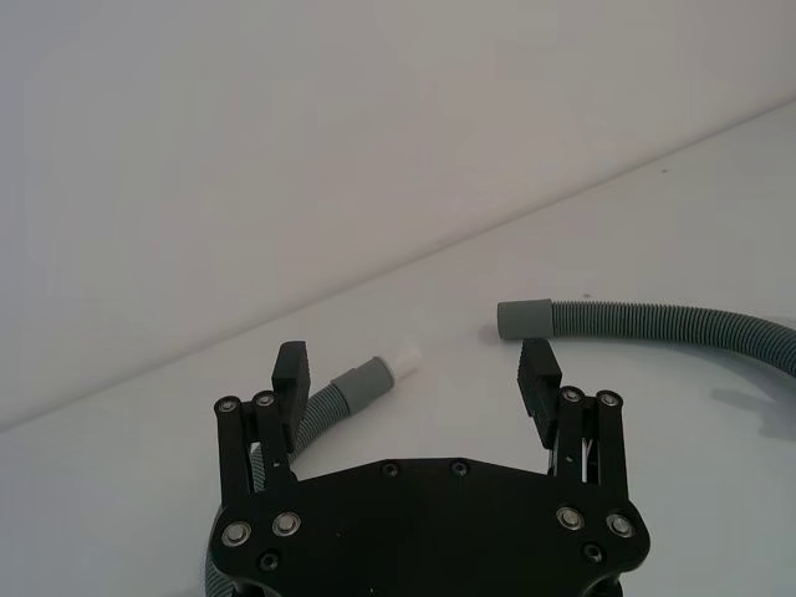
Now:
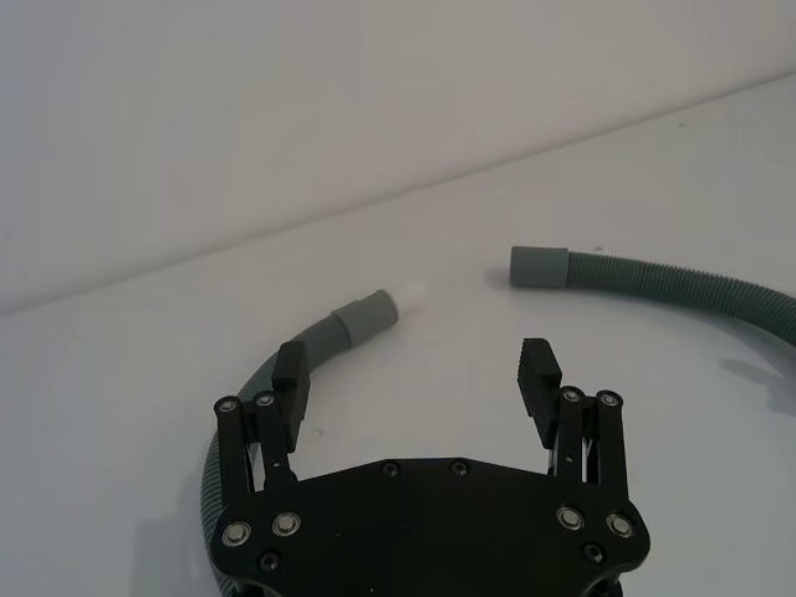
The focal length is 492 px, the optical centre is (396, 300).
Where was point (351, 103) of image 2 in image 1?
[339, 192]
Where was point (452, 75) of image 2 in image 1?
[429, 156]
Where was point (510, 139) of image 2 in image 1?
[495, 205]
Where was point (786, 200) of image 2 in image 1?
[768, 230]
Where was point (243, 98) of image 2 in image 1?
[241, 200]
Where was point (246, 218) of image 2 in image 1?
[254, 304]
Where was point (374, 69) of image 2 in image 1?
[357, 160]
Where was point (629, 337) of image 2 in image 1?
[620, 379]
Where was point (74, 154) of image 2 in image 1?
[98, 264]
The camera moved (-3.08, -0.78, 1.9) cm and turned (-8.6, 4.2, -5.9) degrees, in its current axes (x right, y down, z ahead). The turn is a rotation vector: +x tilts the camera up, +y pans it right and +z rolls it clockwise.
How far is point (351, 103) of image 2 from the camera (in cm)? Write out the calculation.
Match in image 1: (339, 192)
Lens distortion: small
Without the rotation = (339, 192) rotated by (8.6, -4.2, 5.9) degrees = (315, 102)
Disparity in x = 315 − 351 = -36 px
Pixels from centre = 315 − 396 = -81 px
Depth = (focal length × move right − pixels from centre × move ahead) ÷ disparity = (492 × (-3.08) − (-81) × 1.9) ÷ (-36) = (-1515.36 − (-153.9)) ÷ (-36) = -1361.46 ÷ (-36) = 37.8 cm
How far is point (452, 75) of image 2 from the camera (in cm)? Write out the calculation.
Match in image 1: (429, 156)
Lens distortion: small
Without the rotation = (429, 156) rotated by (8.6, -4.2, 5.9) degrees = (413, 75)
Disparity in x = 413 − 452 = -39 px
Pixels from centre = 413 − 396 = 17 px
Depth = (focal length × move right − pixels from centre × move ahead) ÷ disparity = (492 × (-3.08) − 17 × 1.9) ÷ (-39) = (-1515.36 − 32.3) ÷ (-39) = -1547.66 ÷ (-39) = 39.7 cm
